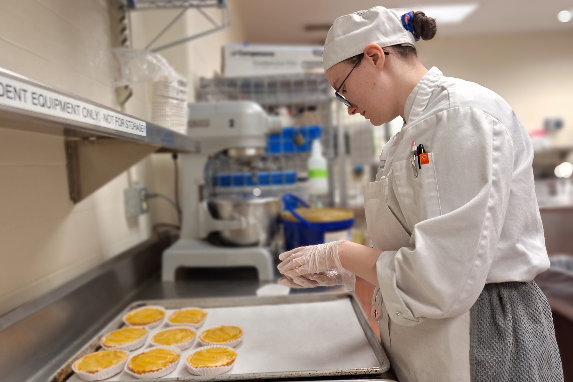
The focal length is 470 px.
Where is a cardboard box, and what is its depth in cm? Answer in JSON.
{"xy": [270, 60], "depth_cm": 284.2}
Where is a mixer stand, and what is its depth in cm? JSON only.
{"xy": [215, 258], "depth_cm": 194.8}
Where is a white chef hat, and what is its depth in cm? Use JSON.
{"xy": [364, 34], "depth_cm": 115.0}
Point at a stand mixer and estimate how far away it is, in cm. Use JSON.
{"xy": [229, 212], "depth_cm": 196.1}
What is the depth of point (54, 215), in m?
1.492
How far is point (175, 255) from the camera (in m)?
1.962
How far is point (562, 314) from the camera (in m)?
2.207
